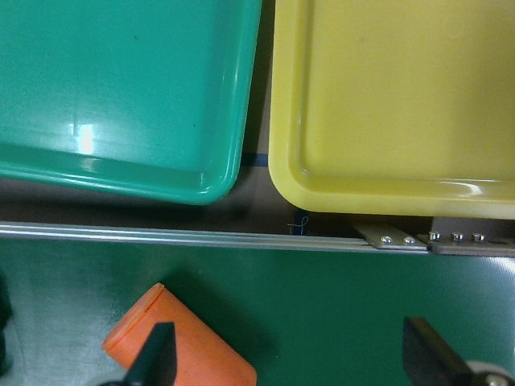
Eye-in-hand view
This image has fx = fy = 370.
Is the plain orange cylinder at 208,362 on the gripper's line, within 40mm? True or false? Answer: false
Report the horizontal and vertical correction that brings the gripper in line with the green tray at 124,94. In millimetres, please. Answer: Move 111mm to the left and 117mm up to align with the green tray at 124,94.
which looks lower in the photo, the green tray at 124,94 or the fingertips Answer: The fingertips are lower in the photo.
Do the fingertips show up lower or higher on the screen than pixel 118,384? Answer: In the shot, the fingertips appear higher than pixel 118,384.
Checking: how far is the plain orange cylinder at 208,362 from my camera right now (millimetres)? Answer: 206mm or so.
